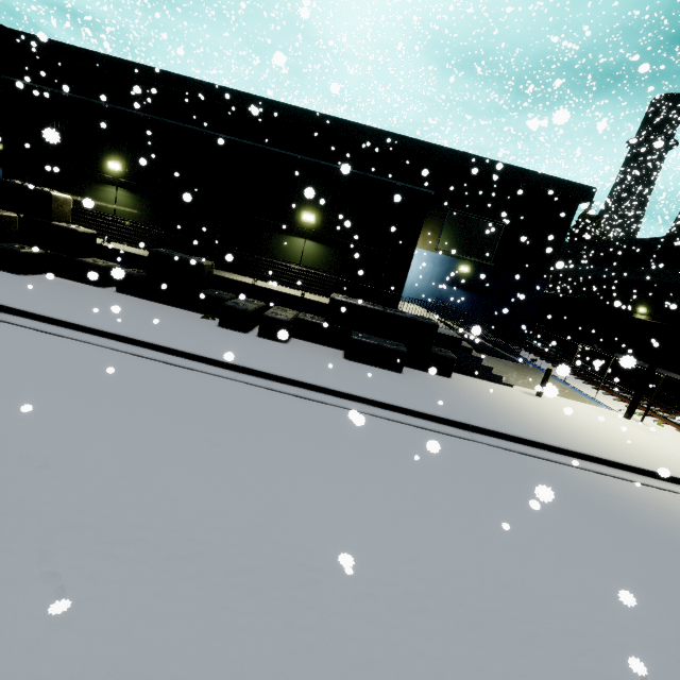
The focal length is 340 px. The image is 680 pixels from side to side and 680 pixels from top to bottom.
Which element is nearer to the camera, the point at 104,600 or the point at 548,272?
the point at 104,600

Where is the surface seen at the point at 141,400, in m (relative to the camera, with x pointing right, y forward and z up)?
(-3.72, 6.38, -1.13)

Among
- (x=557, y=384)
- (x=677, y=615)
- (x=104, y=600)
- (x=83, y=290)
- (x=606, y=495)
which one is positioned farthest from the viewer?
(x=557, y=384)

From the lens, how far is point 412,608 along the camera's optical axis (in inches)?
148

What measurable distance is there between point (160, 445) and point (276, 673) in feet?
11.4

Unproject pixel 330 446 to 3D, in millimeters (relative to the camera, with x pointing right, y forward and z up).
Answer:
(-172, 6488, -2038)

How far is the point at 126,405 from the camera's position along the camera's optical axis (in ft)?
20.0

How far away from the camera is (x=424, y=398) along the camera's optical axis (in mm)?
9570

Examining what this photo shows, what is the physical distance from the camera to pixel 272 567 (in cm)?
379

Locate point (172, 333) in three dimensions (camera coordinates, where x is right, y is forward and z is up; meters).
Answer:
(-4.70, 9.55, 0.19)

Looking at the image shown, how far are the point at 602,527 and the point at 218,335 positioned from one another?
10.1m

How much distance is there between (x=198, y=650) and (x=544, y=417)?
1105 cm

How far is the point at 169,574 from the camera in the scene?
3.45m

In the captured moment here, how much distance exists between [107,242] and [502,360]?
1977cm

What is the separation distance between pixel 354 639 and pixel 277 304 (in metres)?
10.9

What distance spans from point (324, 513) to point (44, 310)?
8.85 m

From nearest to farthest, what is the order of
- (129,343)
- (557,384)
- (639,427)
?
(129,343), (639,427), (557,384)

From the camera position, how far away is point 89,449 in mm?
4805

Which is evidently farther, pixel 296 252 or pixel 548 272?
pixel 548 272

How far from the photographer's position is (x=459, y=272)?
72.7 feet

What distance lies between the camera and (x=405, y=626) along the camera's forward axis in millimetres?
3535

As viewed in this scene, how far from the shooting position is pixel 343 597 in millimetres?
3668

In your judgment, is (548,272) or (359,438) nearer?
(359,438)
